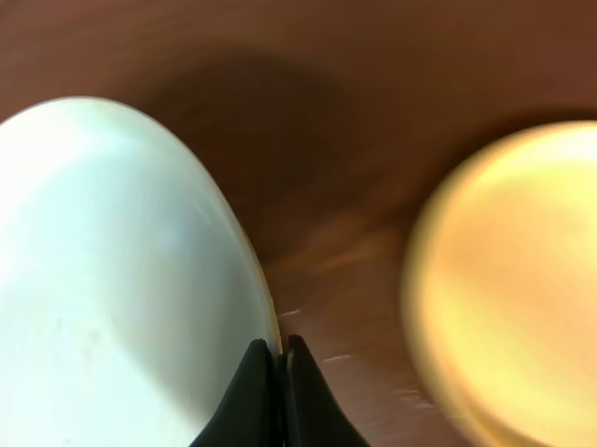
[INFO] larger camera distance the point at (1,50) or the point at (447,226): the point at (1,50)
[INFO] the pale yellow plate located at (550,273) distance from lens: 0.230 meters
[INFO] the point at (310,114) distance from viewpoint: 0.259 meters
